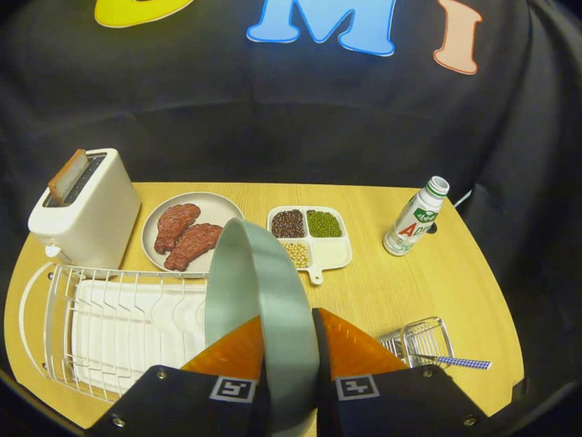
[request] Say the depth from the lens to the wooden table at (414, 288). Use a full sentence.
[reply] Looking through the camera, the wooden table at (414, 288) is about 434 mm away.
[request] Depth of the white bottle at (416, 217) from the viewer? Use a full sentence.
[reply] The distance between the camera and the white bottle at (416, 217) comes out to 403 mm.
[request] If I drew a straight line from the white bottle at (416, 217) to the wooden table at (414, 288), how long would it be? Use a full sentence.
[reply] The white bottle at (416, 217) and the wooden table at (414, 288) sit about 164 mm from each other.
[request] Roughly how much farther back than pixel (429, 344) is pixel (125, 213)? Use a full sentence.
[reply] How much farther pixel (125, 213) is than pixel (429, 344) from the camera: 72 mm.
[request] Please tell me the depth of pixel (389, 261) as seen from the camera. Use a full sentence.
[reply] Pixel (389, 261) has a depth from the camera of 479 mm.
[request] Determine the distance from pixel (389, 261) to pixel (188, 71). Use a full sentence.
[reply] The distance from pixel (389, 261) to pixel (188, 71) is 630 mm.
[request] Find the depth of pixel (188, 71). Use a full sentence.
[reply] The distance between the camera and pixel (188, 71) comes out to 423 mm.
